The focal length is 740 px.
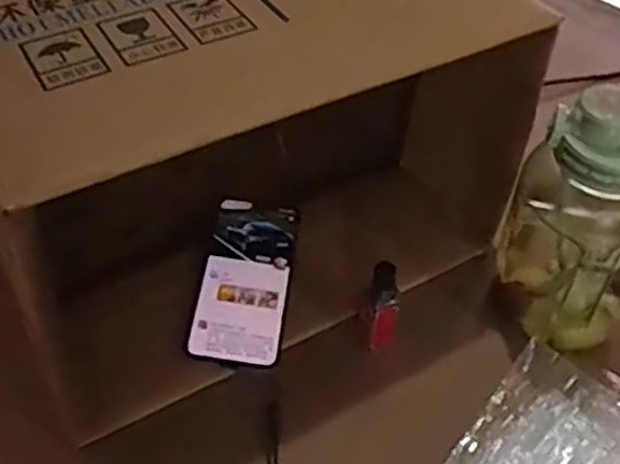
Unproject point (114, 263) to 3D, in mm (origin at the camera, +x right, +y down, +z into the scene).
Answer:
(-166, 26, 630)

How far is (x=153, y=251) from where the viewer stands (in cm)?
63.5

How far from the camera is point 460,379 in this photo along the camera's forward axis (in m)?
0.602

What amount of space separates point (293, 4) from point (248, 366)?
277 millimetres

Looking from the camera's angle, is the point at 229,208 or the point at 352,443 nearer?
the point at 352,443

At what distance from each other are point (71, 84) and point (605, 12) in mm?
798

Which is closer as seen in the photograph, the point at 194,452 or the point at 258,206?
the point at 194,452

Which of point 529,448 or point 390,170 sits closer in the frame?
point 529,448

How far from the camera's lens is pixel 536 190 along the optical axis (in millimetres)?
564

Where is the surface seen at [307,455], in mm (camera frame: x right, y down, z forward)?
(-2, 165, 557)

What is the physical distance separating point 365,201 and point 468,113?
12.9 cm

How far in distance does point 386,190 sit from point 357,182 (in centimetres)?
2.8

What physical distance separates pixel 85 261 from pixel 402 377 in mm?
276

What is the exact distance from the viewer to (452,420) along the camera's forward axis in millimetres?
589

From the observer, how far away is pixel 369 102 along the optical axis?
2.123ft

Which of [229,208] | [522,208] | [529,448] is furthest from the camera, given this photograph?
[229,208]

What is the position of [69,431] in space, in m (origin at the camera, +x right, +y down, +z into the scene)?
(-0.175, 0.145, 0.546)

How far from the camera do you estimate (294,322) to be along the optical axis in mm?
619

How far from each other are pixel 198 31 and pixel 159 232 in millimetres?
205

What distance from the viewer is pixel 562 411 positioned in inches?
20.98

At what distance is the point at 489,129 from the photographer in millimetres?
619

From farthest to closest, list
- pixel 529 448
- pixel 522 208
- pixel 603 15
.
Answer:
pixel 603 15
pixel 522 208
pixel 529 448

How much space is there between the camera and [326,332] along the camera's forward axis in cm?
61.9
